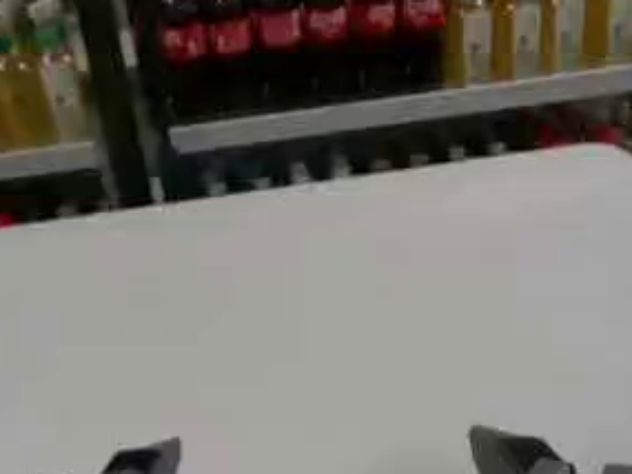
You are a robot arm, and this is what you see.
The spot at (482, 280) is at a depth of 47.0 centimetres.
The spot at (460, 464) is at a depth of 31.8 centimetres.
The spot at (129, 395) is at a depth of 39.1 centimetres.
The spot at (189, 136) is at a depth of 110.9 centimetres.
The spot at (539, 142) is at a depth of 125.7 centimetres.
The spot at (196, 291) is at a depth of 49.4 centimetres.
